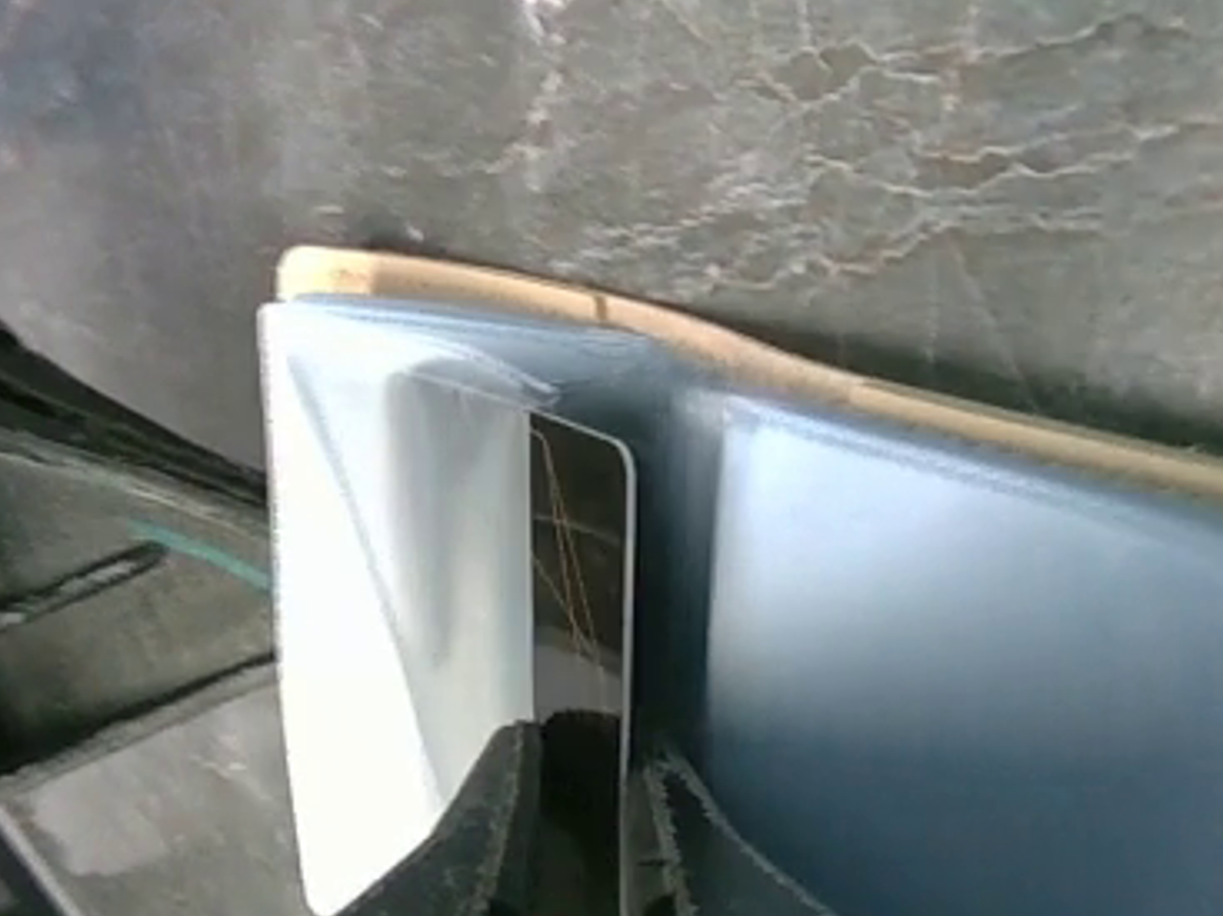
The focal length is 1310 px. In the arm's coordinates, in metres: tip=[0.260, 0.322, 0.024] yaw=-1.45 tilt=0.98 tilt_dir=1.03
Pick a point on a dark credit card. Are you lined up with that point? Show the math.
Dark credit card: pixel (581, 551)
Going straight down, the gripper lands at: (582, 758)
Gap right in the image ≈ 0.002 m
Gap up in the image ≈ 0.026 m
Image right, in the arm's axes = (cos(yaw), sin(yaw)) = (cos(-1.45), sin(-1.45)) = (0.121, -0.993)
Image up, in the arm's axes = (-sin(yaw), cos(yaw)) = (0.993, 0.121)
Move = gap right × image right + gap up × image up = 0.002 × (0.121, -0.993) + 0.026 × (0.993, 0.121) = (0.026, 0.001) m
New position = tip + move = (0.260, 0.322) + (0.026, 0.001) = (0.286, 0.323) m
Distance to move = √(0.026² + 0.001²) = 0.026 m
Lined up (within 0.02 m)? 0.026 ≥ 0.02, so no
